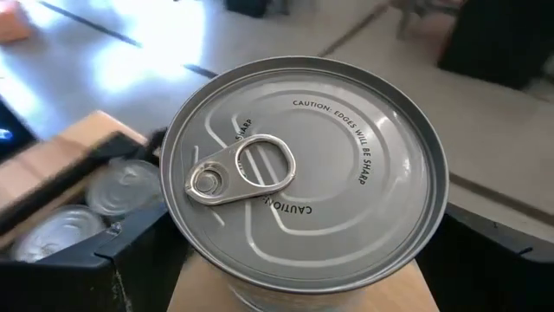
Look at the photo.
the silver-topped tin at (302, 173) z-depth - 0.09 m
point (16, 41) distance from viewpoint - 2.82 m
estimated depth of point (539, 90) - 2.01 m
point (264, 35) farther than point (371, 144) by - 2.67 m
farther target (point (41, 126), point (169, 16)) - point (169, 16)
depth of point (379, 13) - 3.04 m
